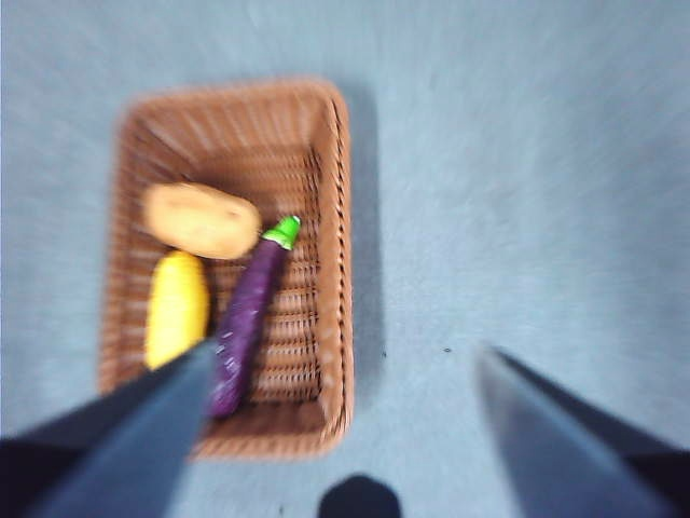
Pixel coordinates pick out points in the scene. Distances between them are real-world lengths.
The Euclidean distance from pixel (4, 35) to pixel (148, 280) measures 345 mm.
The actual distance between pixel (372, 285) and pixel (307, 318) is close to 62 mm.
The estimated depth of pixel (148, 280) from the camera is 405 mm.
